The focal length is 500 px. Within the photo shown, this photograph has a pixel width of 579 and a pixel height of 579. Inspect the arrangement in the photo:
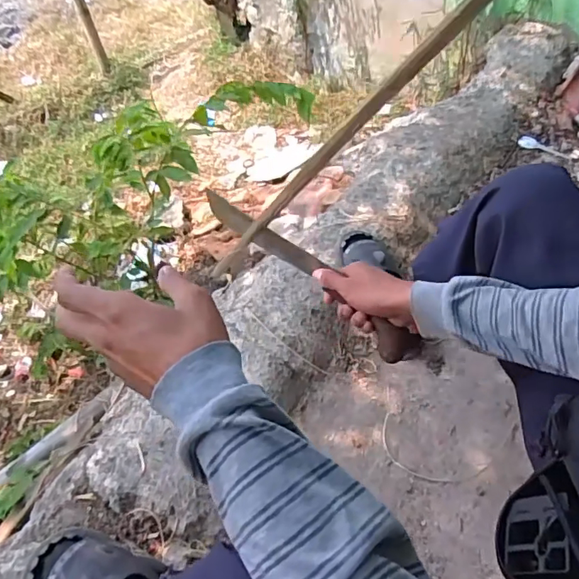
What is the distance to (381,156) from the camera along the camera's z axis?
1395 millimetres

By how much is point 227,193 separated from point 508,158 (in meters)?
1.19

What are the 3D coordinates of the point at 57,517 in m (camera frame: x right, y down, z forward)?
(-0.407, 0.401, 0.912)

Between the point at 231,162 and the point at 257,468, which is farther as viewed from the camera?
the point at 231,162

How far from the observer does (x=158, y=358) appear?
335mm

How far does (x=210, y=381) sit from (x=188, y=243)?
1646 millimetres

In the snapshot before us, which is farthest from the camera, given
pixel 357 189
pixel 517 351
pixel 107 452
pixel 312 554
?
pixel 357 189

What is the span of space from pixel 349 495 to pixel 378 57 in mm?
2302

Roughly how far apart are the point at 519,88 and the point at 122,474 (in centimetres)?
156.1

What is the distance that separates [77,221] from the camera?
4.268ft

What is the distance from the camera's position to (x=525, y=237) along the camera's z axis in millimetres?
534

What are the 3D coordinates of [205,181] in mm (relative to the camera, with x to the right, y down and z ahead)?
(-377, -489, 2259)

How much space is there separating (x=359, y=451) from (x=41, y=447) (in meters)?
0.70

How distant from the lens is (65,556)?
2.382ft

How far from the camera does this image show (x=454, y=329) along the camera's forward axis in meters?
0.52

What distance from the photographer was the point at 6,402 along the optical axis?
64.61 inches

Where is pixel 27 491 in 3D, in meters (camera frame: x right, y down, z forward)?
(-0.506, 0.391, 1.007)

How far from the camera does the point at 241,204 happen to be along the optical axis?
2086 mm

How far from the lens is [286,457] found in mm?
307

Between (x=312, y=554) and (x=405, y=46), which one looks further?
(x=405, y=46)

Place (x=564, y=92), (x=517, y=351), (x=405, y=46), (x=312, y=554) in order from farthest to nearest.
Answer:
(x=405, y=46)
(x=564, y=92)
(x=517, y=351)
(x=312, y=554)

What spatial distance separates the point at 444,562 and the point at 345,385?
1.143 feet

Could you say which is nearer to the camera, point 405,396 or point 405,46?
point 405,396
